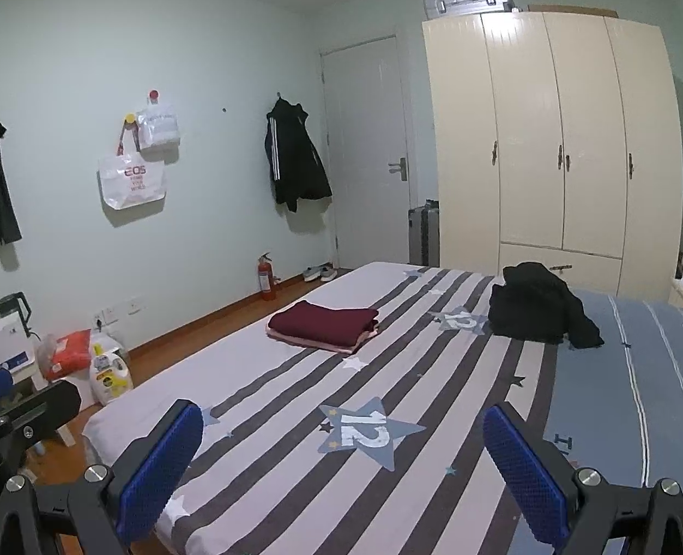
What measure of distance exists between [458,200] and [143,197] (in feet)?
6.246

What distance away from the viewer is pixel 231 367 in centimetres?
84.5

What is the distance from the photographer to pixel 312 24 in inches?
105.53

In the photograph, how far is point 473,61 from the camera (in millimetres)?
1588

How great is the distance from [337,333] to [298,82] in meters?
2.646

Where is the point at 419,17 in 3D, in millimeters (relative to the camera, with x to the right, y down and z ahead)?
(635, -2160, 2104)

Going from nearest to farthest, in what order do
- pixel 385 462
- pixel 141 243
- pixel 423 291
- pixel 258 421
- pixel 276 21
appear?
1. pixel 385 462
2. pixel 258 421
3. pixel 423 291
4. pixel 141 243
5. pixel 276 21

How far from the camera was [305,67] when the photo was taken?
270.1 centimetres

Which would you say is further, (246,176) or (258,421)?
(246,176)

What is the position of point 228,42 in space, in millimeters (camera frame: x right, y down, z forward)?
(-866, -1842, 2036)

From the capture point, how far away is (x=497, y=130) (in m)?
1.652

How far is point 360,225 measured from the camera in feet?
10.060

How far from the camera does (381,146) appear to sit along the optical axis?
271.1 centimetres

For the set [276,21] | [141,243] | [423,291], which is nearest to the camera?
[423,291]

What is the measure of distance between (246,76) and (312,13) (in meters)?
1.230

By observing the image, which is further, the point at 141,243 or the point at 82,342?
the point at 141,243

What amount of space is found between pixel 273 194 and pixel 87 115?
1618 millimetres

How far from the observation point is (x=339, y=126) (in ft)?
9.500

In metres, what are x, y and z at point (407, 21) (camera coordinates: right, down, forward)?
(0.542, -2.154, 2.176)

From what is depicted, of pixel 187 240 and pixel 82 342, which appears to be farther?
pixel 187 240

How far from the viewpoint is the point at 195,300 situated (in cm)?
223.1

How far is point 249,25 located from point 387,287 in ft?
8.128

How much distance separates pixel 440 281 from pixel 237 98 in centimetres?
202.9
